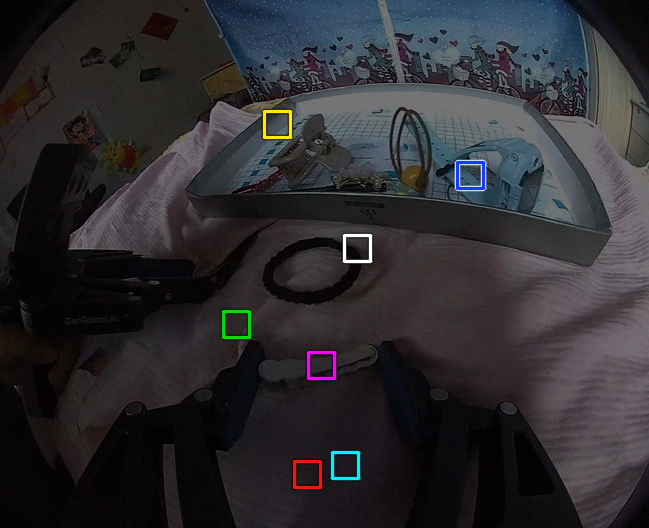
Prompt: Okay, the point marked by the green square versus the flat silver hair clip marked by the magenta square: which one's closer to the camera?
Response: the flat silver hair clip marked by the magenta square

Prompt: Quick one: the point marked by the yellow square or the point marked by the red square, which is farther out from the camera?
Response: the point marked by the yellow square

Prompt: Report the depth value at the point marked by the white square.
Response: ~0.142 meters

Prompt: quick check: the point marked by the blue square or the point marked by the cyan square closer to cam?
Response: the point marked by the cyan square

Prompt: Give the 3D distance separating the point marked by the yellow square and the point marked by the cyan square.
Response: ~0.374 meters

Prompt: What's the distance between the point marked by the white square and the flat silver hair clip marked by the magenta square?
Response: ~0.073 meters

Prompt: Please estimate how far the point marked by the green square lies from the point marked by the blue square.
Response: ~0.183 meters

